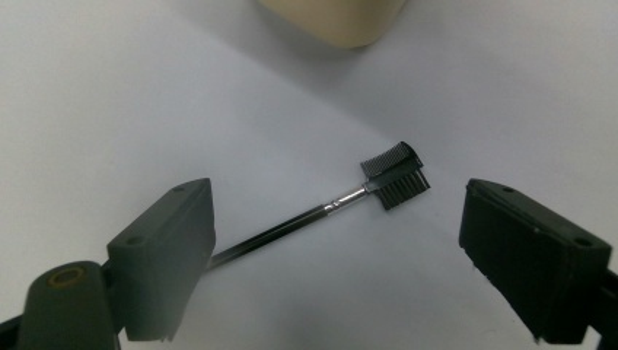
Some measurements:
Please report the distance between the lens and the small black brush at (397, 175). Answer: 14.8 centimeters or so.
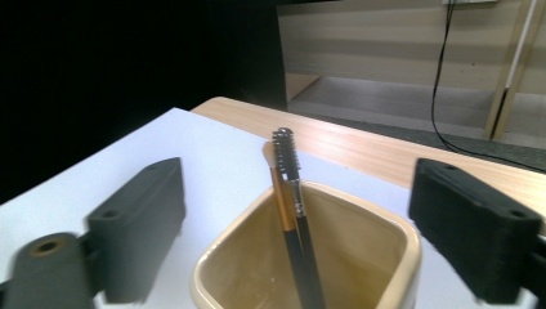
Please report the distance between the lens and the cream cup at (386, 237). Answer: 13.3 centimeters or so.
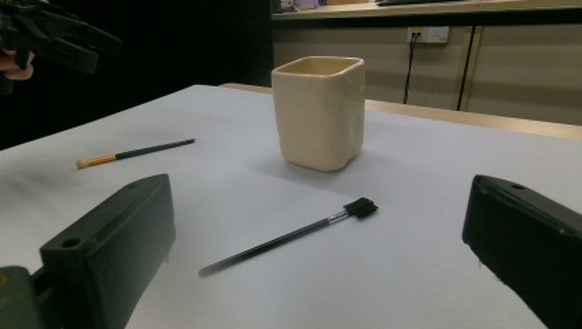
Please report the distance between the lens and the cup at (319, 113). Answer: 29.4 centimeters or so.
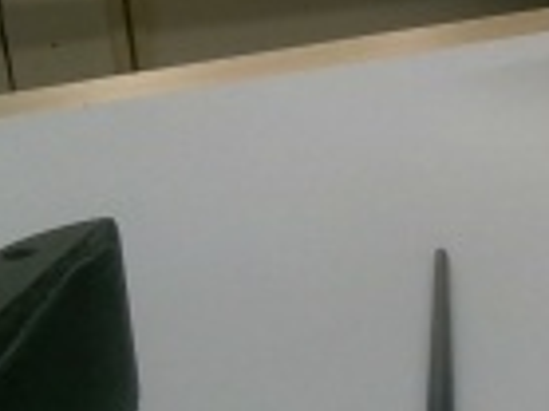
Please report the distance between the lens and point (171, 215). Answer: 37.8 centimeters or so.
